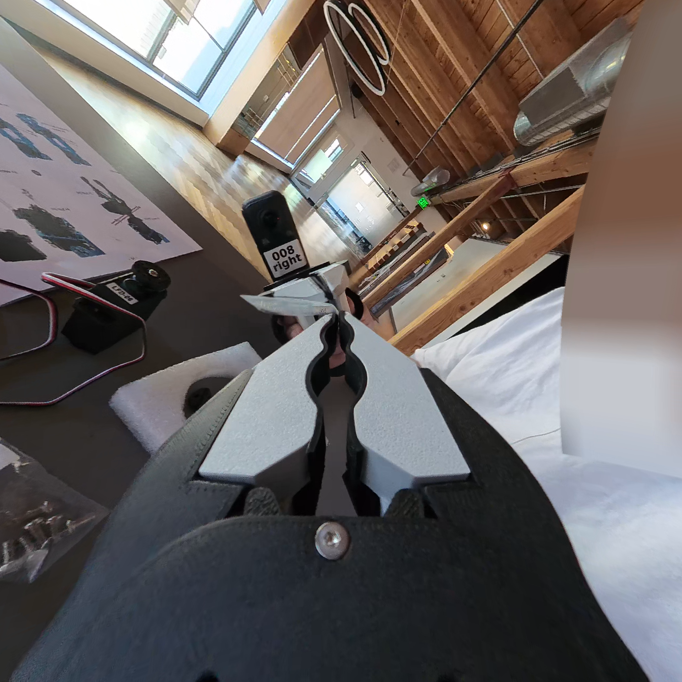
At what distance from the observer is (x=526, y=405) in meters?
0.271

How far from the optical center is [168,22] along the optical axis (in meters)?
3.603

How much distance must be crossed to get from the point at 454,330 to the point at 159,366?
496.3 centimetres

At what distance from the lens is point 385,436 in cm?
7.3

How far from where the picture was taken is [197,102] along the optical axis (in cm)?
490.3

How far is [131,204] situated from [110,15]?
4.970 m

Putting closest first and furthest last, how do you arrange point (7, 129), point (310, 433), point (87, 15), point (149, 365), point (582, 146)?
point (310, 433), point (149, 365), point (7, 129), point (582, 146), point (87, 15)

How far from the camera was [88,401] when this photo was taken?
147 millimetres

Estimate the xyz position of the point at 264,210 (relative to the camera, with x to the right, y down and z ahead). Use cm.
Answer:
(-7.4, -12.6, 27.6)

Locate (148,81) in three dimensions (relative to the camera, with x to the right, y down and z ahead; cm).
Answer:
(-249.9, -336.7, 371.8)

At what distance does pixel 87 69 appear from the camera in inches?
121.90

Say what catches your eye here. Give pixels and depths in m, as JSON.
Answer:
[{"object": "white foam block", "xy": [155, 399], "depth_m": 0.161}, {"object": "table", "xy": [207, 310], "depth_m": 0.267}]

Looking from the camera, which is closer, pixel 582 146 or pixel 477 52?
pixel 582 146

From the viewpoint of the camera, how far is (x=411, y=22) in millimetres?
4217

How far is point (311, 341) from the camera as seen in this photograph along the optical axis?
110mm

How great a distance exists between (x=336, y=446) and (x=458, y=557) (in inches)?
9.71

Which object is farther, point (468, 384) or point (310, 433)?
point (468, 384)

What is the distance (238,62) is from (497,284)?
18.379ft
